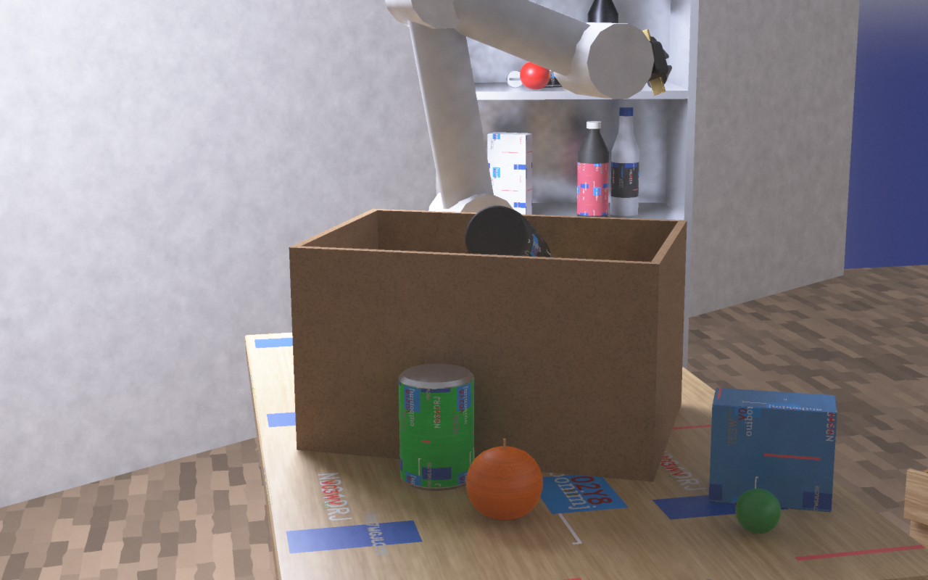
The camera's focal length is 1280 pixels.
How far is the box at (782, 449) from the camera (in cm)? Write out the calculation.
Actual size ≈ 11.1 cm
Edge pixels: (711, 445), (834, 453)
Size in the image = √((834 - 711)² + (453 - 445)²) = 123 px
Distance = focal length · actual size / size in the image = 1280 · 11.1 / 123 = 115.5 cm
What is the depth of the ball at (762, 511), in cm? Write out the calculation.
Actual size ≈ 3.9 cm
Edge pixels: (735, 511), (780, 511)
Size in the image = 780 - 735 = 45 px
Distance = focal length · actual size / size in the image = 1280 · 3.9 / 45 = 110.9 cm
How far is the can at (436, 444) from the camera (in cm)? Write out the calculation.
Actual size ≈ 12.3 cm
Edge pixels: (436, 364), (436, 490)
Size in the image = 490 - 364 = 126 px
Distance = focal length · actual size / size in the image = 1280 · 12.3 / 126 = 125.0 cm
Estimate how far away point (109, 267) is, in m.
3.51
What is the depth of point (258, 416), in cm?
147.9
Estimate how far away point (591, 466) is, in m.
1.28
